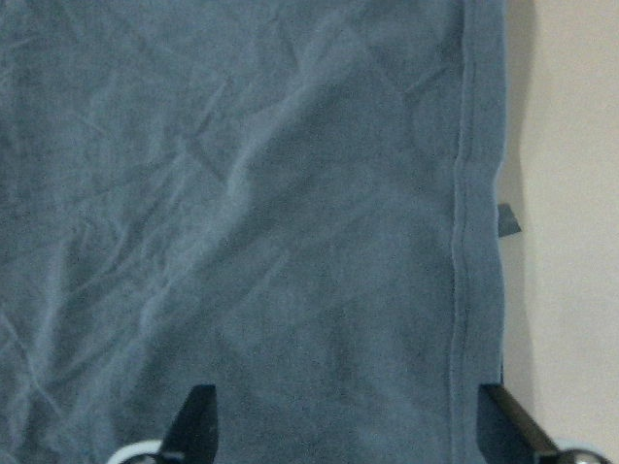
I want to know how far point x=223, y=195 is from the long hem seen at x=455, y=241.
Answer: A straight line from point x=223, y=195 to the long hem seen at x=455, y=241 would be 131 millimetres long.
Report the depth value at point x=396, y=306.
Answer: In camera coordinates, point x=396, y=306 has a depth of 232 millimetres.
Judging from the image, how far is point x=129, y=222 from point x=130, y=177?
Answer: Measured point to point, point x=129, y=222 and point x=130, y=177 are 28 millimetres apart.
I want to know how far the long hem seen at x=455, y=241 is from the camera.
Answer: The camera sees the long hem seen at x=455, y=241 at a depth of 228 millimetres.
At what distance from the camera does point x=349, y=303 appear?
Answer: From the look of it, point x=349, y=303 is 238 millimetres from the camera.
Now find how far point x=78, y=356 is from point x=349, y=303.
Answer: The actual distance between point x=349, y=303 and point x=78, y=356 is close to 162 millimetres.
